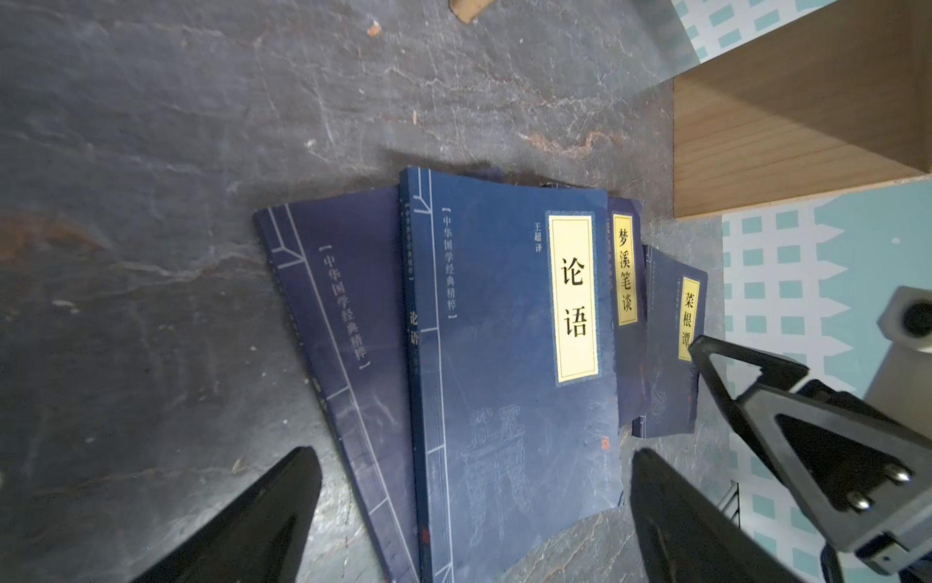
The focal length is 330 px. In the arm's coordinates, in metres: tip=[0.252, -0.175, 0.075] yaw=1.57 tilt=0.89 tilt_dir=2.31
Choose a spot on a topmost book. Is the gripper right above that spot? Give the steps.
Topmost book: at (504, 353)
Where the gripper would land: (380, 424)
Offset right in the image ≈ 0.063 m
Offset up in the image ≈ 0.022 m
Image right, in the arm's axes = (cos(yaw), sin(yaw)) = (cos(1.57), sin(1.57)) = (0.001, 1.000)
Image up, in the arm's axes = (-sin(yaw), cos(yaw)) = (-1.000, 0.001)
Move = offset right × image right + offset up × image up = 0.063 × (0.001, 1.000) + 0.022 × (-1.000, 0.001) = (-0.022, 0.063) m
Goal = tip + move = (0.252, -0.175) + (-0.022, 0.063) = (0.230, -0.112) m
Distance to move = √((-0.022)² + 0.063²) = 0.067 m
Lined up (within 0.02 m)? 0.067 ≥ 0.02, so no
